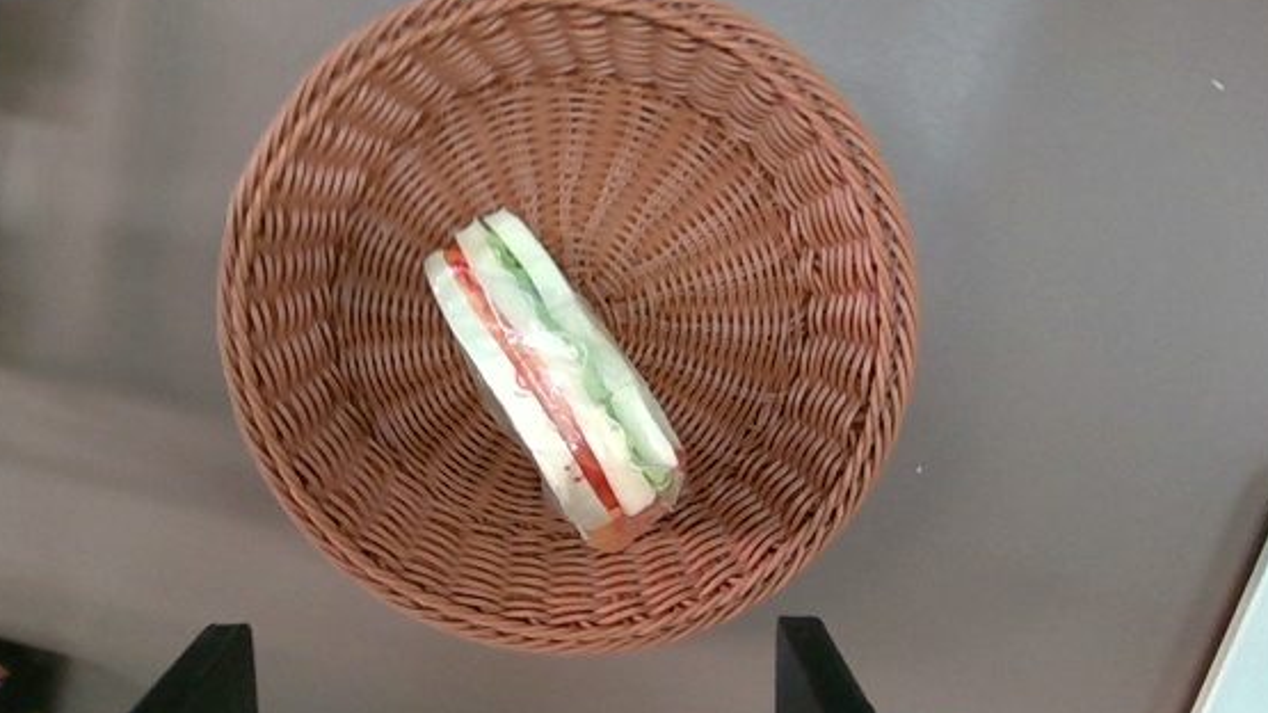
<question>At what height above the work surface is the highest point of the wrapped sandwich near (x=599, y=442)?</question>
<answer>It reaches 12.2 cm.</answer>
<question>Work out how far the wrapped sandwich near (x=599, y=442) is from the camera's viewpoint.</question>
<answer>That's 32.0 cm.</answer>
